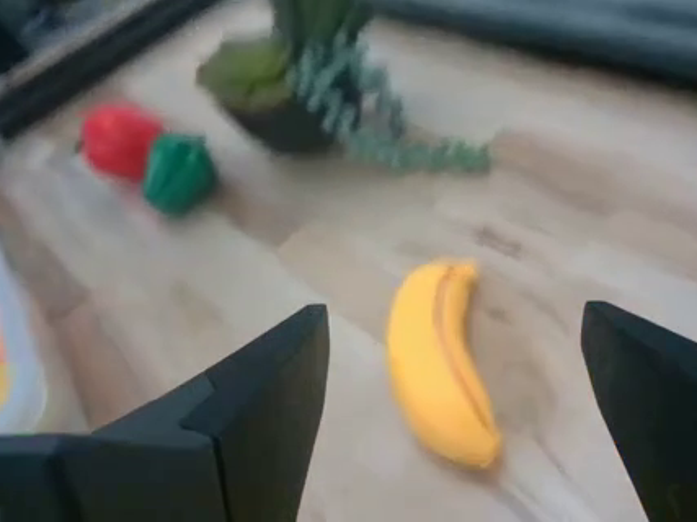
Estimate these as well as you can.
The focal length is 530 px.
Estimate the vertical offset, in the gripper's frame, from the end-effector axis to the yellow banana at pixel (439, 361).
0.068 metres down

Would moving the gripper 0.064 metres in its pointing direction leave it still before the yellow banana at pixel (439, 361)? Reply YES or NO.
YES

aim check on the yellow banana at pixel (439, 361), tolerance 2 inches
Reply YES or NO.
NO

